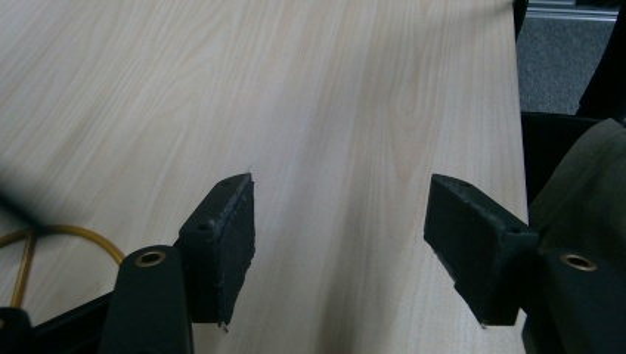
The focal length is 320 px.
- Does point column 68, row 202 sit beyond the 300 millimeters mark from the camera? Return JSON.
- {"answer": false}
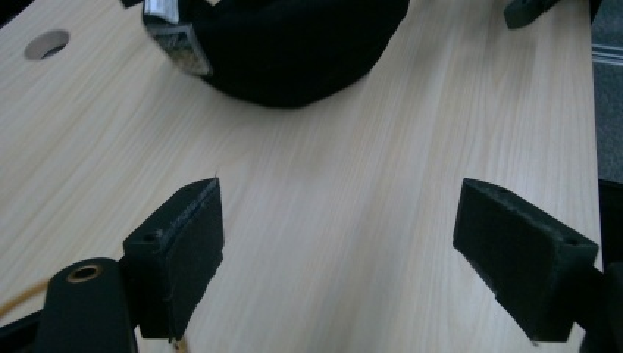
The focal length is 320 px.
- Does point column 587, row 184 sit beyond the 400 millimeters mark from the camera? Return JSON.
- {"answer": false}
